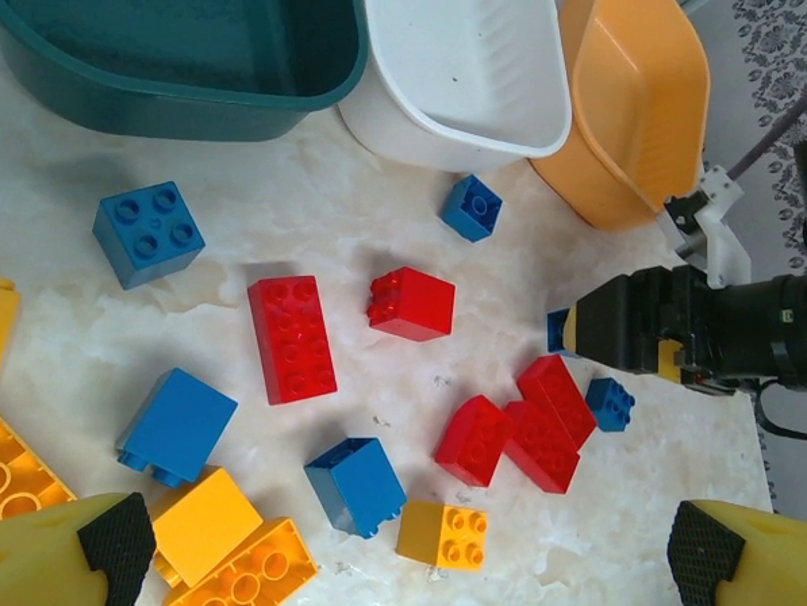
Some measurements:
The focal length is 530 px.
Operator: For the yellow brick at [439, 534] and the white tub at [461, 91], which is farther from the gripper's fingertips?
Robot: The white tub
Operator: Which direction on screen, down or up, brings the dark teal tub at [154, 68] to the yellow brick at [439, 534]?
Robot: Down
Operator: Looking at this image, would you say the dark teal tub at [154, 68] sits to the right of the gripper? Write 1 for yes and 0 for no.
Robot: 0
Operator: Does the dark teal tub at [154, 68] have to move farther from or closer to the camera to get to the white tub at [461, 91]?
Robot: Farther
